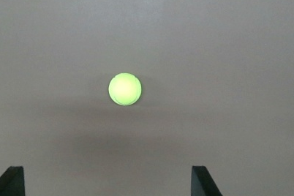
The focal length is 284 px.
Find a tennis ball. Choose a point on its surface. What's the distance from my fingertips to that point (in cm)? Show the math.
Where the fingertips would meet: at (108, 171), depth: about 16.4 cm
Tennis ball: at (124, 90), depth: about 55.8 cm
Ahead = object depth - fingertip depth = 55.8 - 16.4 = 39.4 cm
Right of the fingertips: about 0.7 cm
Down from the fingertips: about -1.0 cm
Straight-line distance = sqrt(ahead^2 + right^2 + down^2) = sqrt(39.4^2 + 0.7^2 + (-1.0)^2) = 39.4 cm
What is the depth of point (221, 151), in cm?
61.5
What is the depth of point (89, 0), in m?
0.597
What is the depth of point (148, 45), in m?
0.602
